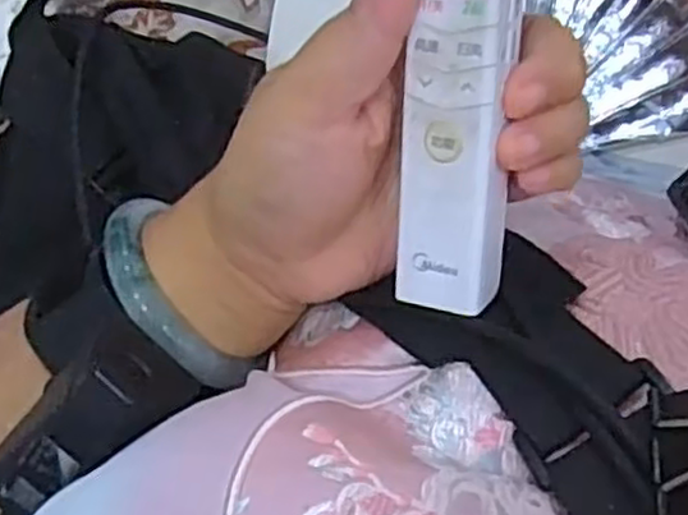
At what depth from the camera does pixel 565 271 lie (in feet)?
0.939

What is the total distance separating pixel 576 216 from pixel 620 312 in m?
0.057

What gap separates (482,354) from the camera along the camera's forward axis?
0.261 meters

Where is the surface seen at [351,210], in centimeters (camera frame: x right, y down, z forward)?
(0.3, -1.5, 26.8)

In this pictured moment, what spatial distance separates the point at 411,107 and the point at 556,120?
4.4 centimetres

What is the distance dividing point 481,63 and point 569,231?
94 mm

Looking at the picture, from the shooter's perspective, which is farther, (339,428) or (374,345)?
(374,345)

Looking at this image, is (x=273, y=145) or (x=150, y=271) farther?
(x=150, y=271)

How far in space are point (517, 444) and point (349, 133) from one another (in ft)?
0.331

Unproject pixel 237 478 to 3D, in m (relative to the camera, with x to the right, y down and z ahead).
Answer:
(-0.026, 0.054, 0.218)

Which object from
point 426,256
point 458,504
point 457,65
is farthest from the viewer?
point 426,256

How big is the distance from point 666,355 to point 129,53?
333mm

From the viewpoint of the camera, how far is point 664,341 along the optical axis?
0.260 meters

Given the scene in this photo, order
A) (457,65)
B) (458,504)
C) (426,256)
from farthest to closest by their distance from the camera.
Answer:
(426,256) > (457,65) > (458,504)

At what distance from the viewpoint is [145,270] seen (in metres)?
0.289

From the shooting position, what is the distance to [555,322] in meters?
0.265

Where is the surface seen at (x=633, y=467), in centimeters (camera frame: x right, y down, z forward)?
(7.6, 5.5, 22.2)

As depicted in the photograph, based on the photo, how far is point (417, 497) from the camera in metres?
0.218

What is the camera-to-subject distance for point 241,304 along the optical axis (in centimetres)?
29.0

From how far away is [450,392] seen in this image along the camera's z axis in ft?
0.847

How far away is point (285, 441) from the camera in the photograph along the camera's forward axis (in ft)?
0.748

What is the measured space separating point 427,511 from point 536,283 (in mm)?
96

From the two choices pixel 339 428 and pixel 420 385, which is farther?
pixel 420 385
